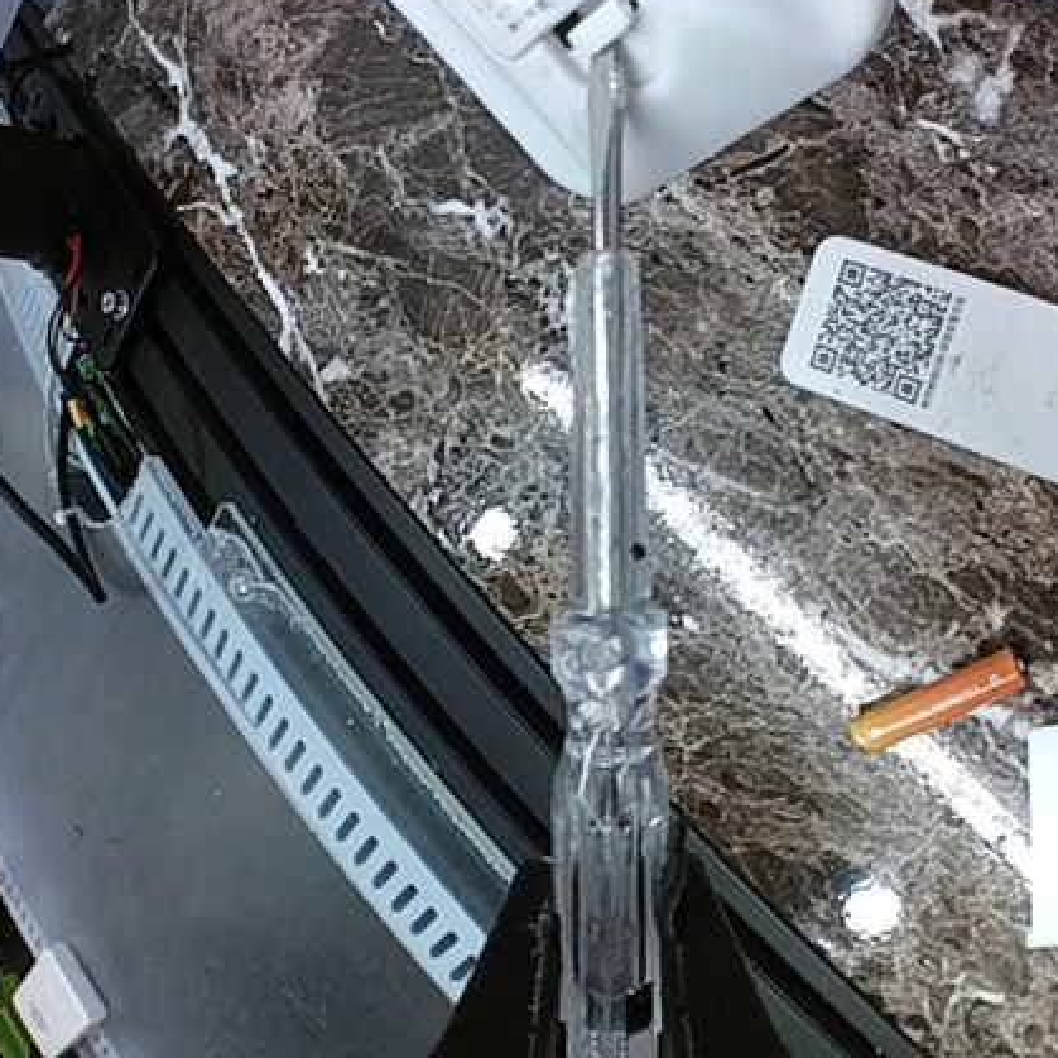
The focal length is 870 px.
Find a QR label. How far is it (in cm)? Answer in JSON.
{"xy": [890, 326], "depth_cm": 17.7}
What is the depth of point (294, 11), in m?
0.294
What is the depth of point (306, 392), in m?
0.287
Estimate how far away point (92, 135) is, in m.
0.355
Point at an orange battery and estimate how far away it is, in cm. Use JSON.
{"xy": [996, 677], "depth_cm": 17.7}
